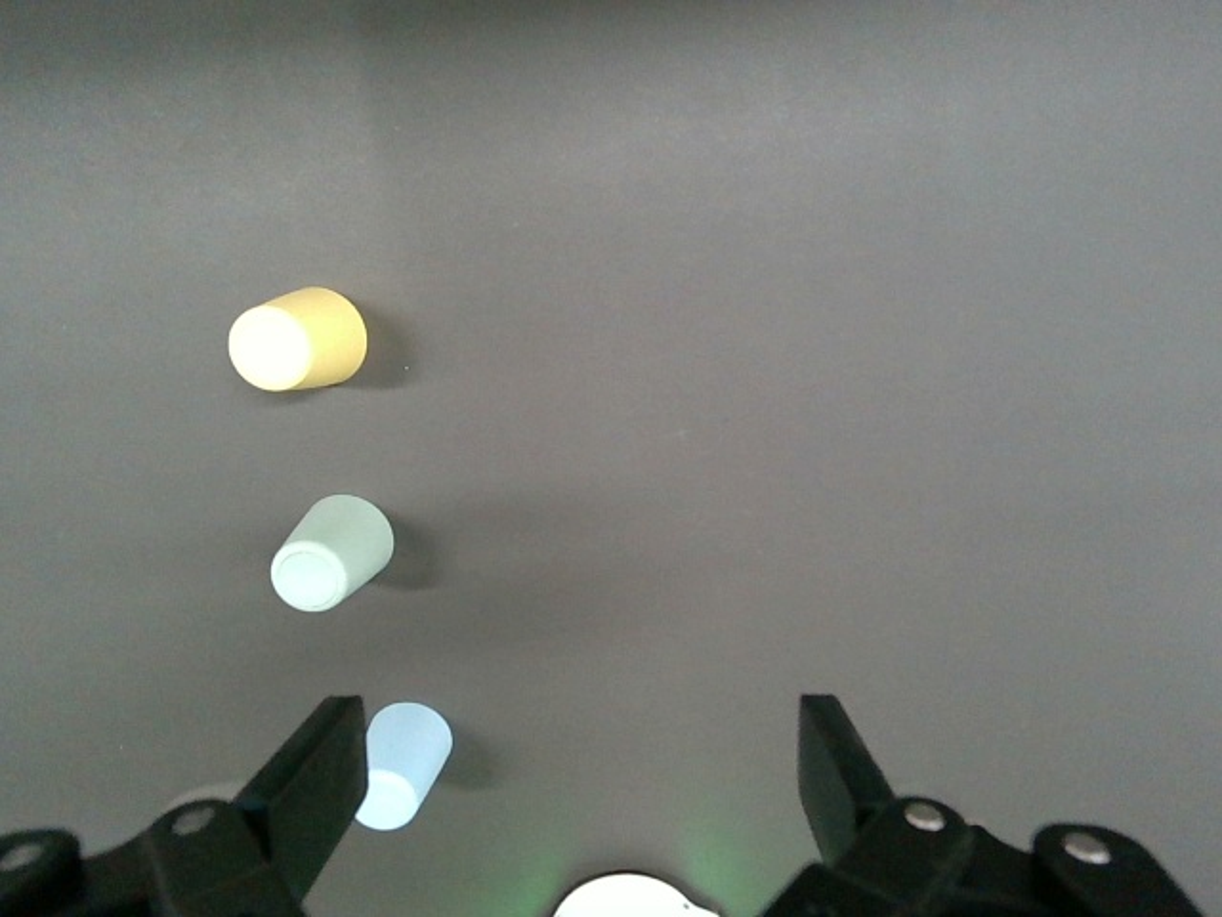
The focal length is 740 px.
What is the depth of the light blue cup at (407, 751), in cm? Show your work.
Actual span: about 10.3 cm
Opposite edges: (398, 827), (414, 704)
Span in pixels = sqrt((414 - 398)^2 + (827 - 704)^2) = 124 px
Depth = focal length * actual span / span in pixels = 740 * 10.3 / 124 = 61.5 cm
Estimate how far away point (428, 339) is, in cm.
57.4
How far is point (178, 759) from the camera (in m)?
0.672
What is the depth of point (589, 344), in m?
0.575
